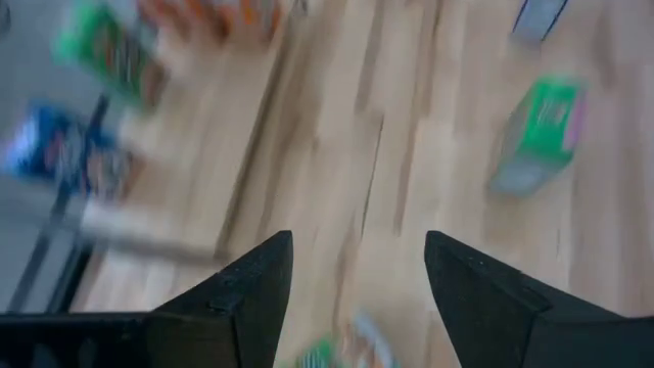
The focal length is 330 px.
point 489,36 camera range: 0.451 m
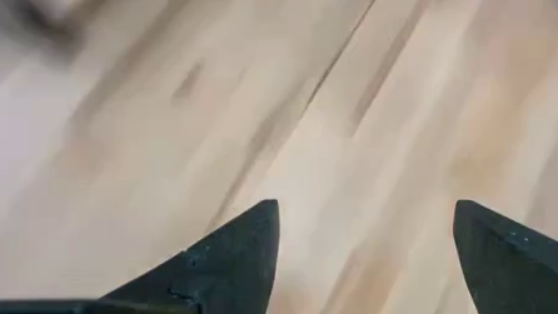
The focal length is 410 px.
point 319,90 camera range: 0.327 m
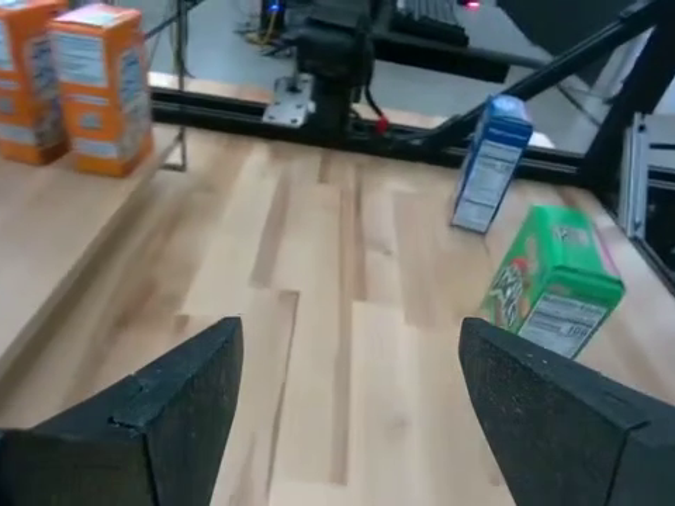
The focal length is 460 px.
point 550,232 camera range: 0.277 m
